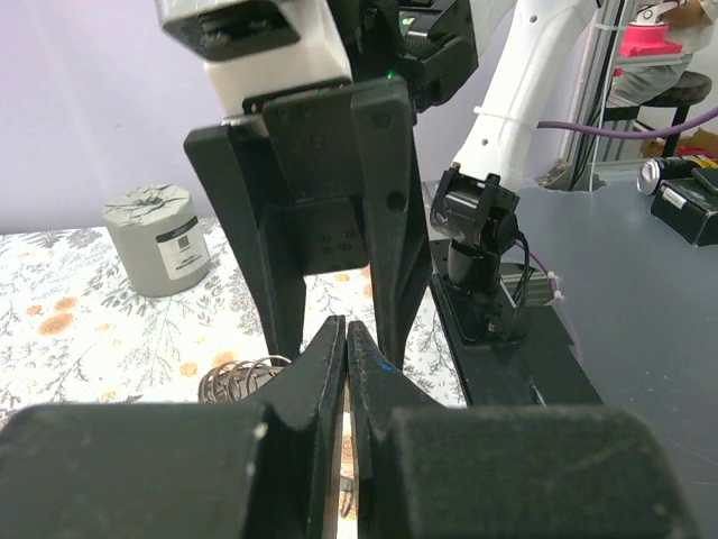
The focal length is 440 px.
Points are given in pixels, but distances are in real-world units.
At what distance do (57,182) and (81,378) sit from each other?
422 mm

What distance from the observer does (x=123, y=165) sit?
716mm

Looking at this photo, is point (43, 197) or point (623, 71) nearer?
point (43, 197)

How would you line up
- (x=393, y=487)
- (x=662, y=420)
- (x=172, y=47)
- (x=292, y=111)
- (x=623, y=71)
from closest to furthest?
(x=393, y=487), (x=292, y=111), (x=662, y=420), (x=172, y=47), (x=623, y=71)

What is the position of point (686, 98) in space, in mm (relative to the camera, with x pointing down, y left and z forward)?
(-600, -1151, 1490)

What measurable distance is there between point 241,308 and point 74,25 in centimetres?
46.2

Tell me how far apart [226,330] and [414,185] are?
1.249ft

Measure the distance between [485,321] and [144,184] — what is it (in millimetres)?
591

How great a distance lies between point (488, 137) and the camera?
17.27 inches

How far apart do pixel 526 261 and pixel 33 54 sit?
2.387 ft

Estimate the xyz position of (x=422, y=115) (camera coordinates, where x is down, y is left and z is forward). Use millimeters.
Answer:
(-261, -119, 724)

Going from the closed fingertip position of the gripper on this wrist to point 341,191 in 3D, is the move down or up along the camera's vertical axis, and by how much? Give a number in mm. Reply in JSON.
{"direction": "up", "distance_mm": 57}

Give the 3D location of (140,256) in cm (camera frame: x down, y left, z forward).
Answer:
(-2.1, 25.6, 53.5)

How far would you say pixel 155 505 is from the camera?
0.095 feet

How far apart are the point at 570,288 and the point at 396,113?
0.461 m

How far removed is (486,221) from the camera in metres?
0.450

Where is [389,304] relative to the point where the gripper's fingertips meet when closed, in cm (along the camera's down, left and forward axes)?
(-0.5, -1.8, 3.3)

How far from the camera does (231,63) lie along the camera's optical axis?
0.170 metres

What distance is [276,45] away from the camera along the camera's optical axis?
0.542 feet

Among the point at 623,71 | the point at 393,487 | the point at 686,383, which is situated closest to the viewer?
the point at 393,487

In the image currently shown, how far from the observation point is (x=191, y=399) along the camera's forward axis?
438 millimetres

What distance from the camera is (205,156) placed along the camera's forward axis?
0.180 metres

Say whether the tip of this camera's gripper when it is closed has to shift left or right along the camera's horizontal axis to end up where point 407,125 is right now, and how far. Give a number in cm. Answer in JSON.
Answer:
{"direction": "right", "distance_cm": 2.3}

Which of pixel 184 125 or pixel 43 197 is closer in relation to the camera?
pixel 184 125

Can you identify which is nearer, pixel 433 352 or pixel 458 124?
pixel 433 352

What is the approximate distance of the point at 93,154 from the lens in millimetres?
703

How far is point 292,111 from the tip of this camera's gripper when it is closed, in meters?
0.091
